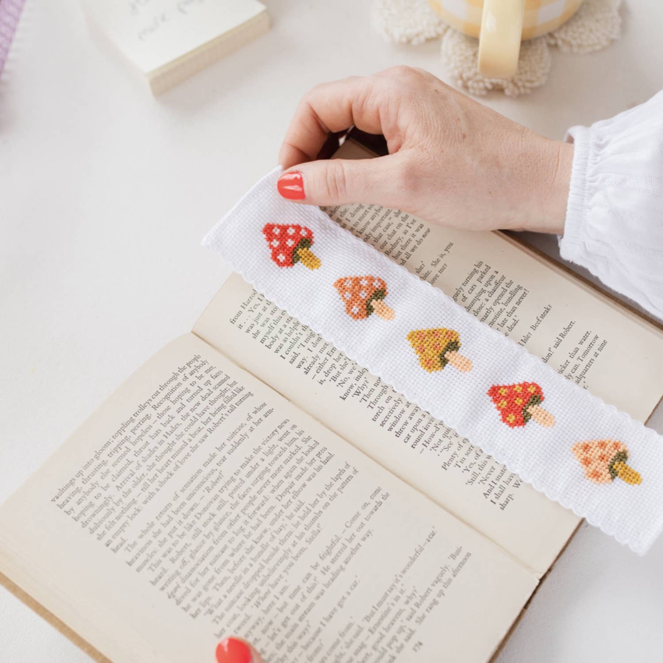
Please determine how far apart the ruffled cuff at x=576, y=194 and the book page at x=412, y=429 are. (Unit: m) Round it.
approximately 0.13 metres

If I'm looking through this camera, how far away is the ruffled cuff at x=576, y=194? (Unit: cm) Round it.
approximately 47 centimetres

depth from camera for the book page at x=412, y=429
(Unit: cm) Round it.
approximately 46 centimetres

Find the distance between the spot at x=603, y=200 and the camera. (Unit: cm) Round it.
approximately 46 centimetres

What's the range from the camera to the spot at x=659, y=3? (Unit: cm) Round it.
approximately 55 centimetres

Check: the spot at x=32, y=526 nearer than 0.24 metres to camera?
no

